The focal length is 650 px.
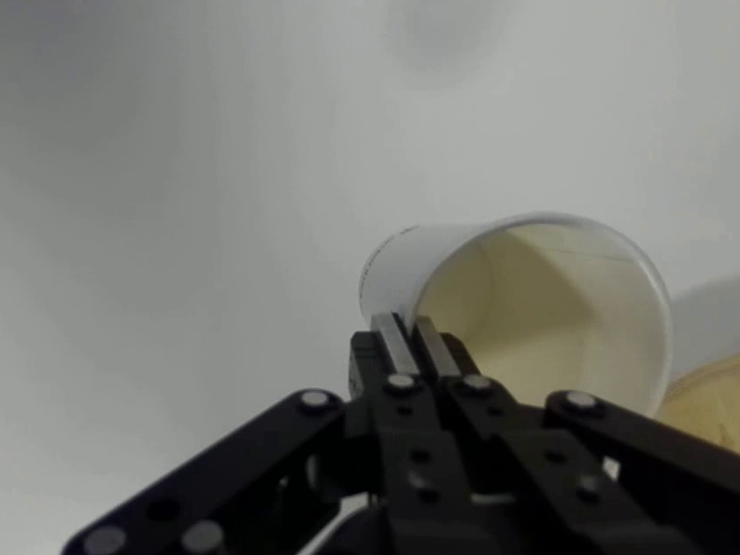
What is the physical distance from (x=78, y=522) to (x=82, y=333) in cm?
11.5

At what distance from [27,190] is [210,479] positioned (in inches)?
10.41

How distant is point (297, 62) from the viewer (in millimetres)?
321

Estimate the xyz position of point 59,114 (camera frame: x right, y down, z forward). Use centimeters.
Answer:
(-14.9, -7.9, 29.9)

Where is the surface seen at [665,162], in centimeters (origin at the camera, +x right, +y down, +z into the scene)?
(16.2, -6.4, 38.2)

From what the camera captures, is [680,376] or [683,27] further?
[680,376]

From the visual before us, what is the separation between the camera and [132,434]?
348 millimetres

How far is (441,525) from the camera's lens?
3.34 inches

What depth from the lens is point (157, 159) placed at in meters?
0.316

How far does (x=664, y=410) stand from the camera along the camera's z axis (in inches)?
16.39

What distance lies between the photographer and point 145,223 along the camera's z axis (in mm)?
322

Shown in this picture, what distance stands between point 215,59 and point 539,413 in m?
0.251

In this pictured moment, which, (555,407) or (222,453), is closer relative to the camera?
(222,453)

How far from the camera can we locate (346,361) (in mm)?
367

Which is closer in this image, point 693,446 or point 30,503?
point 693,446

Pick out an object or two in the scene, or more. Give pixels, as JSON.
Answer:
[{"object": "cup", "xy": [550, 319]}]

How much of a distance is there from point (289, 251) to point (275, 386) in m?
0.078

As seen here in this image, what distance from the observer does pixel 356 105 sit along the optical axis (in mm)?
333
